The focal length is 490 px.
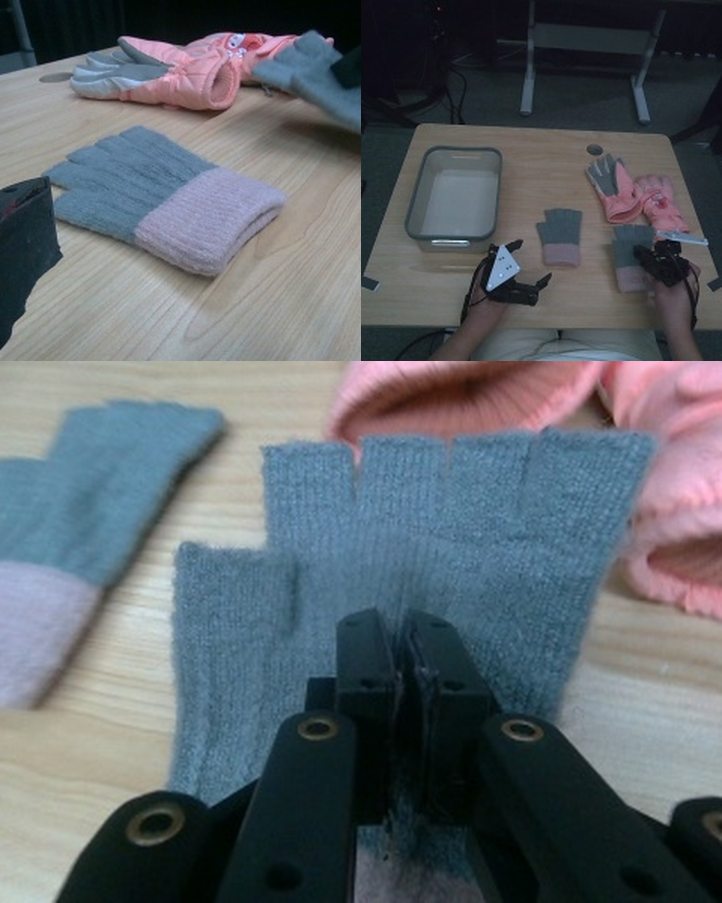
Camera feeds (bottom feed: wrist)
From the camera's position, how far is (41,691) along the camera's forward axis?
0.559 feet

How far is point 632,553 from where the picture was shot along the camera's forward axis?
141 millimetres

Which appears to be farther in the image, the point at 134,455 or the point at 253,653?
the point at 134,455

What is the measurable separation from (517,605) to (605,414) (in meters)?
0.150

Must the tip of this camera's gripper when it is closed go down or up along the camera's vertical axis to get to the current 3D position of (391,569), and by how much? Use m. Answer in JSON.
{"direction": "up", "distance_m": 0.019}

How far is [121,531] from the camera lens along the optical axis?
195 mm

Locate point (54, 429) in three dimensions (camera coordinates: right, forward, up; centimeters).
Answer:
(-16.2, 25.2, 10.7)

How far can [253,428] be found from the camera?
23.1 cm

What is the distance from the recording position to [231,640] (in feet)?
0.340

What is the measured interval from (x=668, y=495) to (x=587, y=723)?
0.067 m

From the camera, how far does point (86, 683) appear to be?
176 millimetres

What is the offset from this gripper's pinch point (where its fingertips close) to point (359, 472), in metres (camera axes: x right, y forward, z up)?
(-0.005, 0.000, 0.043)

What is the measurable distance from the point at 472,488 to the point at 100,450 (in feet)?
0.646

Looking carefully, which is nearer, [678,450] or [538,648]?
[538,648]

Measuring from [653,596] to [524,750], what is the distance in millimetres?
116

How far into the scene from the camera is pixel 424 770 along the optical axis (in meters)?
0.077

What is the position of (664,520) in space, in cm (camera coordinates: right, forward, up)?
(7.8, 12.9, 2.9)

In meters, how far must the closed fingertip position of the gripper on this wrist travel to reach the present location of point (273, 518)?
0.041

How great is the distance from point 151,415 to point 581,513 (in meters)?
0.208

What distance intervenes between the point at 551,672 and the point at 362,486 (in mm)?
57

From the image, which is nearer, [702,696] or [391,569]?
[391,569]

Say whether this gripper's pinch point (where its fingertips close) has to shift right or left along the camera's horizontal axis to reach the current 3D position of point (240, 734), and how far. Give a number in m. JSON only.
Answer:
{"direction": "left", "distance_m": 0.031}

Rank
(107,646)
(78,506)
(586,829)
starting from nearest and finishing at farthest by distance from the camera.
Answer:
(586,829) < (107,646) < (78,506)

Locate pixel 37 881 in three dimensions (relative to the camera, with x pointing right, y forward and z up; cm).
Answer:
(-9.9, 14.6, -7.7)

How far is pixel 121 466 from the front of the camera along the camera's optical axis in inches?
8.44

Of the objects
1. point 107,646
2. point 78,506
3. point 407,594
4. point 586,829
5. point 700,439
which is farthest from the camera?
point 78,506

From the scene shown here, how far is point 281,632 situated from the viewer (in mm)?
102
